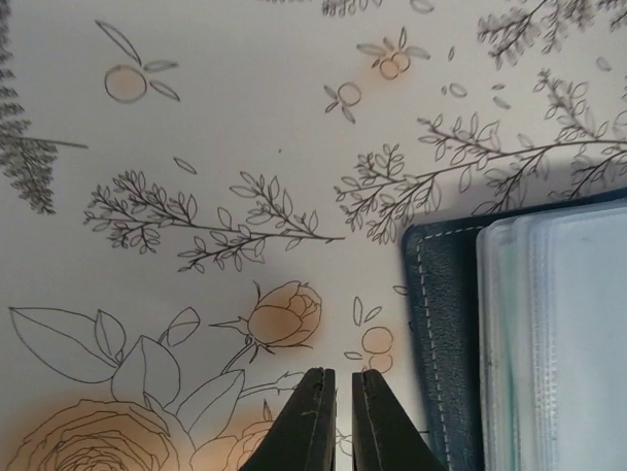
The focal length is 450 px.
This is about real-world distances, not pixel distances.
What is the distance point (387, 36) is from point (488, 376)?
0.093 m

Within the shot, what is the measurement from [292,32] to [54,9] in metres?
0.051

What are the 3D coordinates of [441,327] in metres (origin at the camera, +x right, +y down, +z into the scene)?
(0.035, 0.025, 0.120)

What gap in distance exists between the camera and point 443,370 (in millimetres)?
121

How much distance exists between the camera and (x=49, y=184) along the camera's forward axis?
0.099m

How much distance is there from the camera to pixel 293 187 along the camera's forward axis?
0.363 ft

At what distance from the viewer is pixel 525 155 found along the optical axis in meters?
0.124

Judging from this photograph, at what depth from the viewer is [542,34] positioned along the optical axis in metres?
0.122

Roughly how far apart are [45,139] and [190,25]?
0.132 ft

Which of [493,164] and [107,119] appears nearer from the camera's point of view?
[107,119]

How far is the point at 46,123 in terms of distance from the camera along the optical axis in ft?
0.321

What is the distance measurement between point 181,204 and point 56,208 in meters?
0.026

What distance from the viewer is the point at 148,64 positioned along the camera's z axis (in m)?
0.101

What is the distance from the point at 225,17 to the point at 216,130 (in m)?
0.026

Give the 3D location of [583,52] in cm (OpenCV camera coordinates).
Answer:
(7.9, -5.4, 12.5)

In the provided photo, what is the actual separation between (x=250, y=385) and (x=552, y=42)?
0.412ft

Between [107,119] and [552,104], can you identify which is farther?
[552,104]

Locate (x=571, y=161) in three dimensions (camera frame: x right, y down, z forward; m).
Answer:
(0.077, -0.022, 0.128)

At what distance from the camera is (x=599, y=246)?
111 millimetres

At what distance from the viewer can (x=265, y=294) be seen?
0.112 metres
